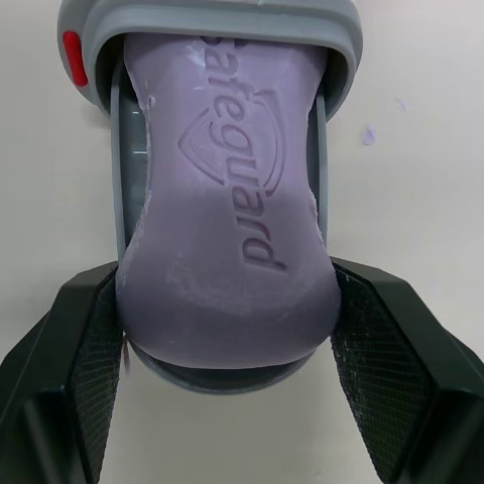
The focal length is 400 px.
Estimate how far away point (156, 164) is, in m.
0.084
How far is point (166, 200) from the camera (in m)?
0.081
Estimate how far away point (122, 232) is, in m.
0.102
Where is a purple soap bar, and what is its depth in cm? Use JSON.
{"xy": [228, 286], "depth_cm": 7.6}
